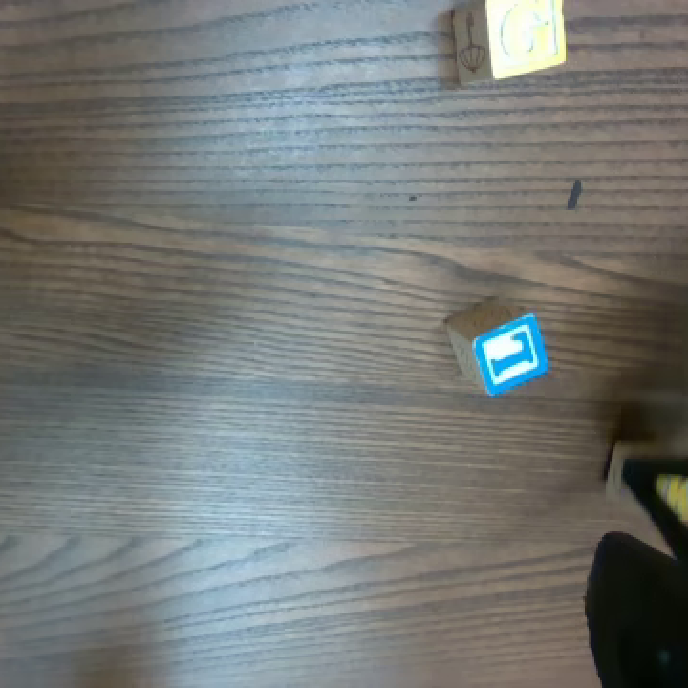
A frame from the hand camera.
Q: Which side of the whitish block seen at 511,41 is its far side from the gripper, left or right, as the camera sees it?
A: right
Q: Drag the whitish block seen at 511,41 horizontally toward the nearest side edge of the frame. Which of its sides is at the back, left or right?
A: left
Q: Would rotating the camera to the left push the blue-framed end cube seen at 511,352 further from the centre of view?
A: yes
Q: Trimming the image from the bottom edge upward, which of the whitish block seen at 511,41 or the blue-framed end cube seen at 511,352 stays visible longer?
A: the whitish block
